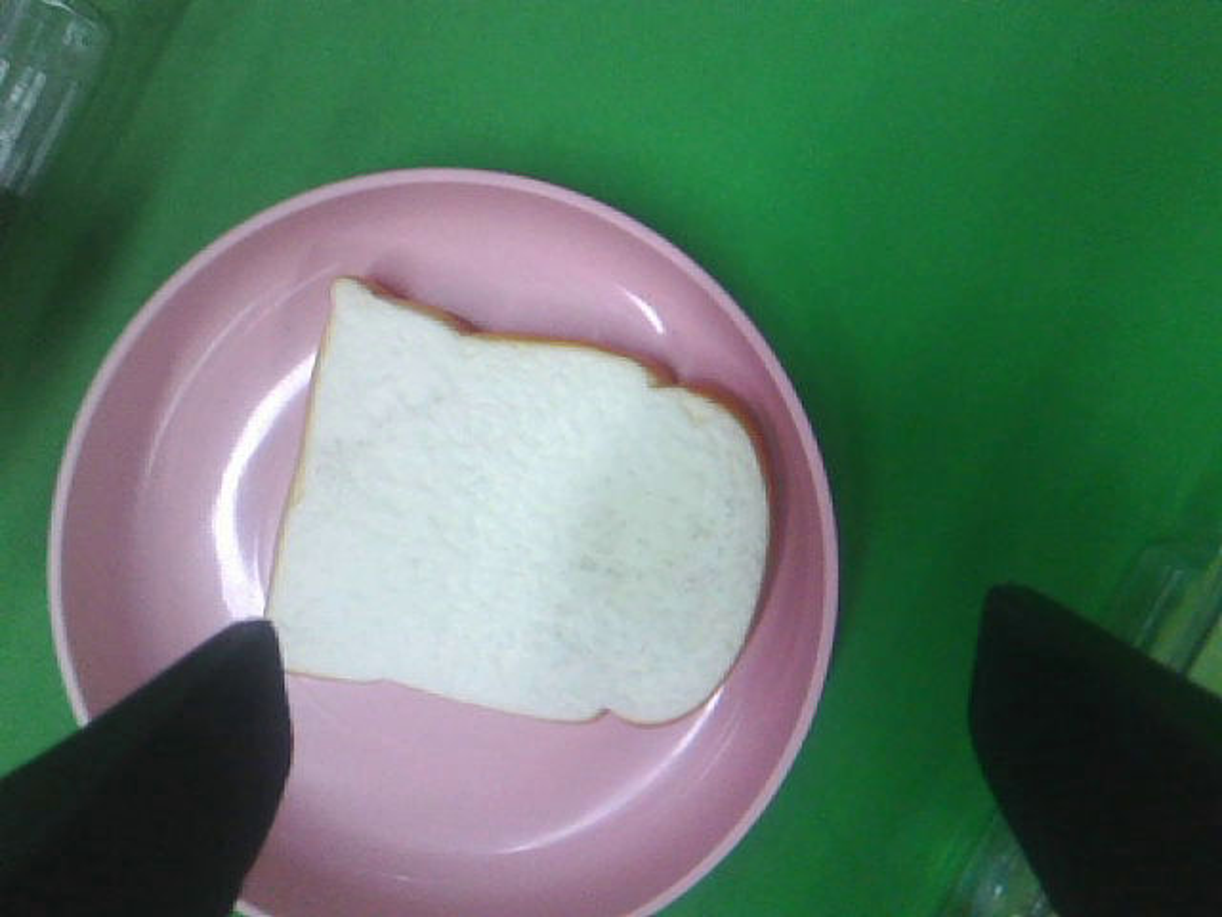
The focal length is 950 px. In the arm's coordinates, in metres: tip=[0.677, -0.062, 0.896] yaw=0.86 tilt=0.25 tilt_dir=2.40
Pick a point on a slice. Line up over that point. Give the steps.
Slice: at (526, 526)
Going straight down, the gripper lands at: (596, 488)
Offset right in the image ≈ -0.019 m
Offset up in the image ≈ -0.011 m
Image right, in the arm's axes = (cos(yaw), sin(yaw)) = (cos(0.86), sin(0.86)) = (0.652, 0.758)
Image up, in the arm's axes = (-sin(yaw), cos(yaw)) = (-0.758, 0.652)
Move = offset right × image right + offset up × image up = -0.019 × (0.652, 0.758) + (-0.011) × (-0.758, 0.652) = (-0.004, -0.022) m
Goal = tip + move = (0.677, -0.062) + (-0.004, -0.022) = (0.673, -0.084) m
Distance to move = √((-0.004)² + (-0.022)²) = 0.022 m
Lined up already (within 0.02 m)? 0.022 ≥ 0.02, so no
